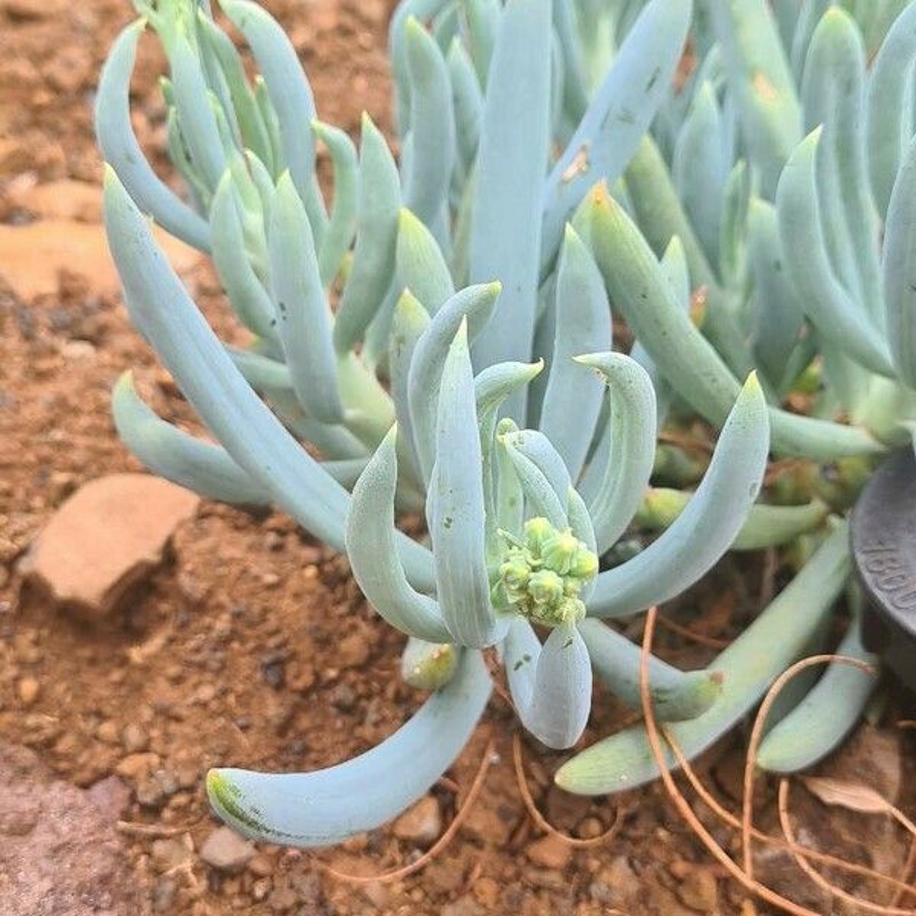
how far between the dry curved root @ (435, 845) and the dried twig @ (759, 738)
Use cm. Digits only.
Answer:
8.3
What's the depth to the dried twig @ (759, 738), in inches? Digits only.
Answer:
18.5
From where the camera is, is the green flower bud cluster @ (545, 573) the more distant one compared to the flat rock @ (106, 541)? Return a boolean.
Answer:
false
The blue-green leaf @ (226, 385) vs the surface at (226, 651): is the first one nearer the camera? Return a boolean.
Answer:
true
